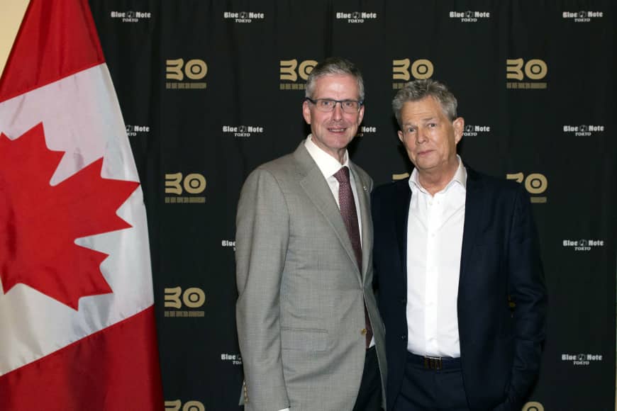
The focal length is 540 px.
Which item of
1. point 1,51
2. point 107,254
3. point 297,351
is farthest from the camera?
point 1,51

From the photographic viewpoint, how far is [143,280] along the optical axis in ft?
9.09

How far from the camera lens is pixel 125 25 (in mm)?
3650

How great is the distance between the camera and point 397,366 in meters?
2.25

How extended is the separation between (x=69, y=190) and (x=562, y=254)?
9.93ft

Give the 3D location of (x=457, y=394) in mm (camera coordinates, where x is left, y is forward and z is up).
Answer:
(-589, 2156, -749)

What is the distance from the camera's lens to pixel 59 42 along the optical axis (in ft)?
8.95

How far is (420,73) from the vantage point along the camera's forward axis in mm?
3621

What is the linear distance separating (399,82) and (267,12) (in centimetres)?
100

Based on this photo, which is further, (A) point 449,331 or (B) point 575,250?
(B) point 575,250

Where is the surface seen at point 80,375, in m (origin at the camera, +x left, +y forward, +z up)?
(1.10, 2.63, -0.83)

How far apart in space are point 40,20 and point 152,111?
3.39 feet

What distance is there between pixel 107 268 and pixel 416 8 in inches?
100

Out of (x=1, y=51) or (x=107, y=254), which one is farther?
(x=1, y=51)

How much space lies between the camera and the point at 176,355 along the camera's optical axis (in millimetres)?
3639

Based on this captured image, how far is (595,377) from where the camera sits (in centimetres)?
359

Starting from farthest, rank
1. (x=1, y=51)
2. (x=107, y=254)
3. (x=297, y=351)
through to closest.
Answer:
(x=1, y=51), (x=107, y=254), (x=297, y=351)

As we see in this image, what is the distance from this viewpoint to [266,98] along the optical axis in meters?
3.64

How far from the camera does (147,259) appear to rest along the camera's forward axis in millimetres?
2785

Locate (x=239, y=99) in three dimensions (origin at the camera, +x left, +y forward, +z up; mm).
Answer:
(463, 3639, 709)

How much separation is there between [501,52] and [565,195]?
3.42ft

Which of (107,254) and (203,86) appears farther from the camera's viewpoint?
(203,86)

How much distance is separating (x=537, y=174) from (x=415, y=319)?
1.88m
